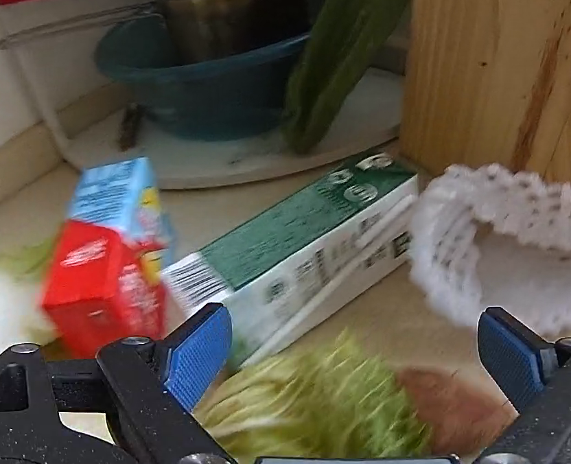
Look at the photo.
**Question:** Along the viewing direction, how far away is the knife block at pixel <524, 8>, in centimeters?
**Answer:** 19.7 centimeters

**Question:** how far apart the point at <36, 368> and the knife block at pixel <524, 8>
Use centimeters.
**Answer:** 22.8 centimeters

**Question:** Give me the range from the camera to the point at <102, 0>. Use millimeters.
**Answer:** 379 millimeters

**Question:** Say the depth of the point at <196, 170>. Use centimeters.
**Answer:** 36.8 centimeters

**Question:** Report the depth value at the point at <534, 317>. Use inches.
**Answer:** 8.4 inches

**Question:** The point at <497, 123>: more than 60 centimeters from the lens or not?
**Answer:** no

